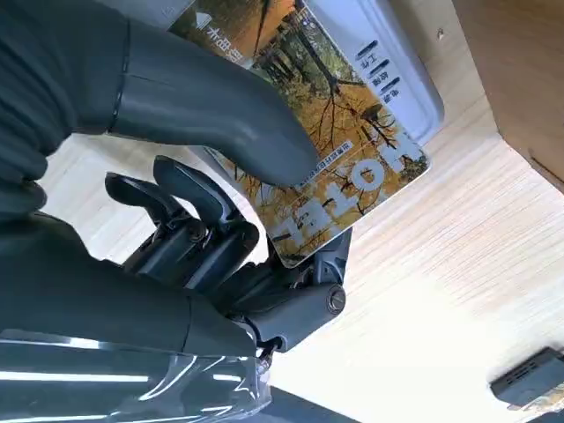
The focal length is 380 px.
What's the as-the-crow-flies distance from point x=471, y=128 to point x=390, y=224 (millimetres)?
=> Best guess: 65 mm.
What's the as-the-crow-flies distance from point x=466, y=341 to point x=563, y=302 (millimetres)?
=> Best guess: 86 mm.
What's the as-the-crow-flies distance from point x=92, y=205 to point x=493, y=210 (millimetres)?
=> Best guess: 215 mm.
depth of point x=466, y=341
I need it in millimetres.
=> Looks like 308 mm.
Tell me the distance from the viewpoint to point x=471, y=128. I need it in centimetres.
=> Its depth is about 18.3 cm.
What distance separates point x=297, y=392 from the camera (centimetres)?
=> The depth is 31.4 cm.
